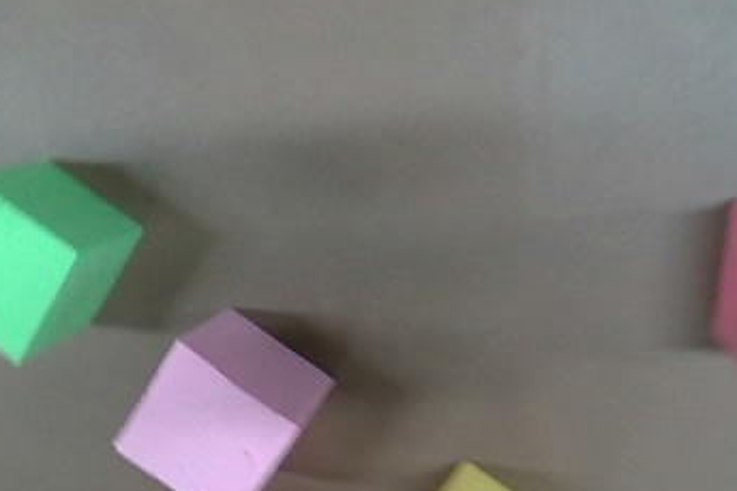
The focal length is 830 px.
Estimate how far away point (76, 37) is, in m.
0.39
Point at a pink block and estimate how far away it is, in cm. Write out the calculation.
Pixel: (232, 395)
Endpoints: (170, 487), (271, 339)
Size in the image = √((271 − 170)² + (487 − 339)²) = 179 px
Actual size ≈ 8.0 cm
Depth = focal length × actual size ÷ size in the image = 830 × 8.0 ÷ 179 = 37.1 cm
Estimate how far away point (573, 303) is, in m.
0.37
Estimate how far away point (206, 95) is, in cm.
38.0
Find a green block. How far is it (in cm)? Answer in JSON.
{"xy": [26, 254], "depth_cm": 34.6}
